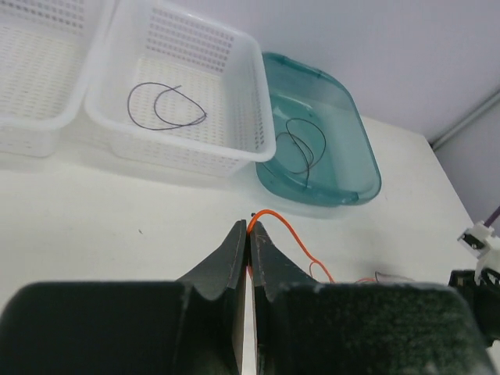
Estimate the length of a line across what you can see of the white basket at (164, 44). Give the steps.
Actual size ≈ 26.2 cm
Opposite edges: (98, 70), (269, 104)
Size in pixels = √((269 - 98)² + (104 - 70)²) = 174 px
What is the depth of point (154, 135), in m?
0.382
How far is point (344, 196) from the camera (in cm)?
50.4
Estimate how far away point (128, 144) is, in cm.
41.6
